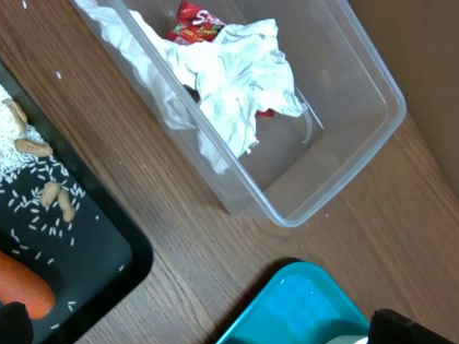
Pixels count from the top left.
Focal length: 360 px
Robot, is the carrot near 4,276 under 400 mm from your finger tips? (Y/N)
Y.
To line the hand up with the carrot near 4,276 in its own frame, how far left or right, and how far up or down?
146 mm to the left, then 97 mm down.
